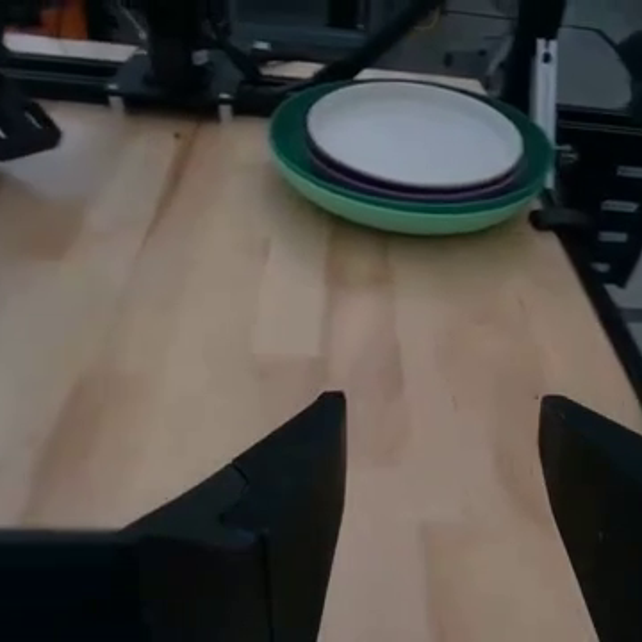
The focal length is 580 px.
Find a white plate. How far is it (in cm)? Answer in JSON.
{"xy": [409, 132], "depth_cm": 51.8}
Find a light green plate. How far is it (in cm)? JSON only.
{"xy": [393, 214], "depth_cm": 44.2}
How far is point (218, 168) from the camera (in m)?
0.526
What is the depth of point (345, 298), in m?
0.408
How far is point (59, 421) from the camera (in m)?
0.300
